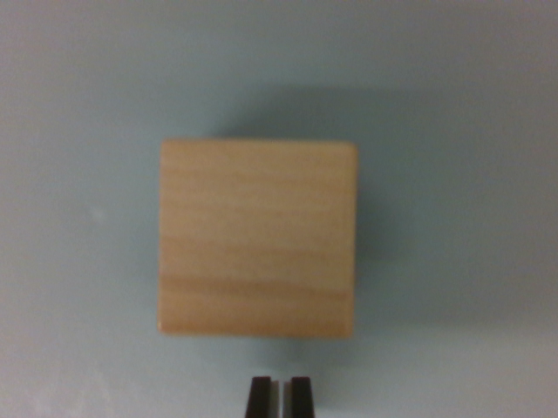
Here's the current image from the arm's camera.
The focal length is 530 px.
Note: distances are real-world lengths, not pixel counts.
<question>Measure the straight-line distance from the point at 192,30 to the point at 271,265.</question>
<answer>The distance is about 8.0 cm.</answer>
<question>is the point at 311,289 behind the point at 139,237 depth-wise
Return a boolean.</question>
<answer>false</answer>
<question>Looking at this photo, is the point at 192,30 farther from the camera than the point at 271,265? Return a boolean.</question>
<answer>true</answer>
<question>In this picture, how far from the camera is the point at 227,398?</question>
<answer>It's 16.3 cm away.</answer>
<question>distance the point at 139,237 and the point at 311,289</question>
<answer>That's roughly 6.6 cm.</answer>
